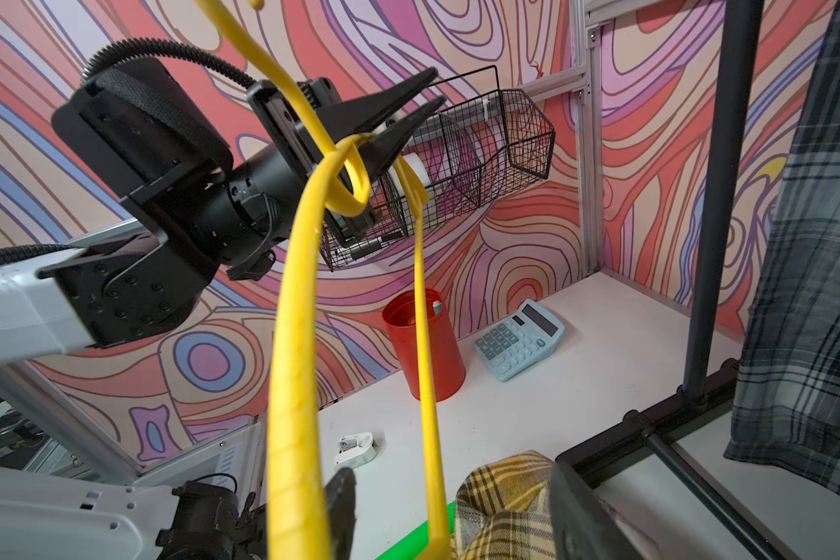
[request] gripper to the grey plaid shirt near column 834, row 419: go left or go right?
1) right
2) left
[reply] 1) right
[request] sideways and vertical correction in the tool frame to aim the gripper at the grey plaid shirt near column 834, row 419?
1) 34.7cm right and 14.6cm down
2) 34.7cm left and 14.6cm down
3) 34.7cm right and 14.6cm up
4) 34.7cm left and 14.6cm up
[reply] 1) 34.7cm right and 14.6cm down
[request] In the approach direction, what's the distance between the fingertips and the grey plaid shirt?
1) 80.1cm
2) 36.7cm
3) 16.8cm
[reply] 3) 16.8cm
